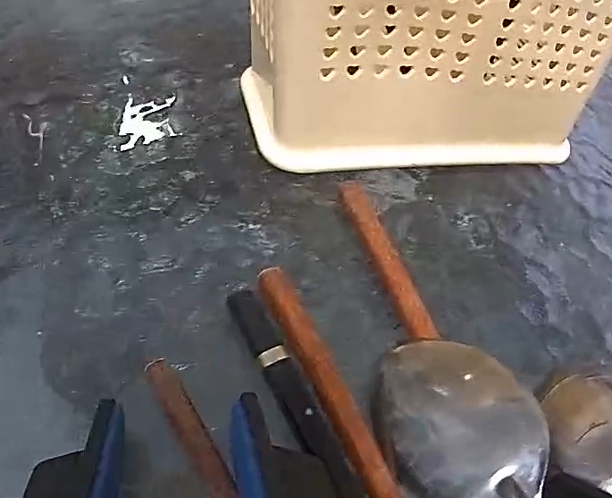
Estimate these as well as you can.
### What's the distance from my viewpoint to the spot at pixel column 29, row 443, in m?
0.117 m.

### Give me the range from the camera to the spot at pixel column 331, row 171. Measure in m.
0.189 m.

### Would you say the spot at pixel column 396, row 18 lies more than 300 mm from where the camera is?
No.

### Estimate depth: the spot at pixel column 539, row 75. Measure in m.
0.175 m.

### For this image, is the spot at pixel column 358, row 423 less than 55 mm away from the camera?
No.

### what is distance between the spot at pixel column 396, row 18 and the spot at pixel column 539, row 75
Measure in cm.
6.3 cm.

